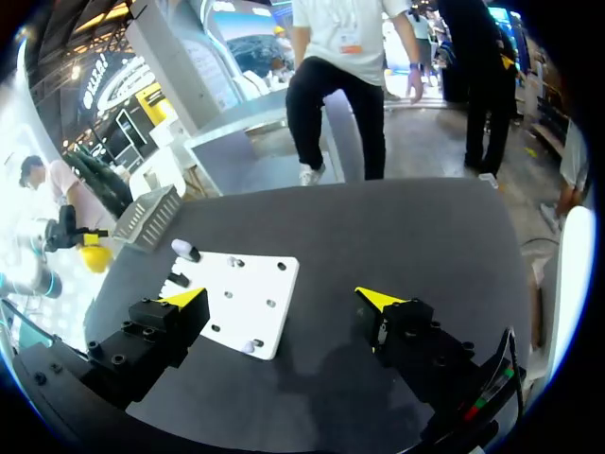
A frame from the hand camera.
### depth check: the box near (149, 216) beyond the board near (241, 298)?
Yes

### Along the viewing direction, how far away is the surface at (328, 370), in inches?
Around 7.3 inches

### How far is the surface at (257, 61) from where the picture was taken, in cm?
Around 248.4 centimeters

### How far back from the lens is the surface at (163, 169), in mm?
Around 1443 millimeters

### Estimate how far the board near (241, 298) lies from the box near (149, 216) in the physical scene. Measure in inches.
Around 16.1 inches

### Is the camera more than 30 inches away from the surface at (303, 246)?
No

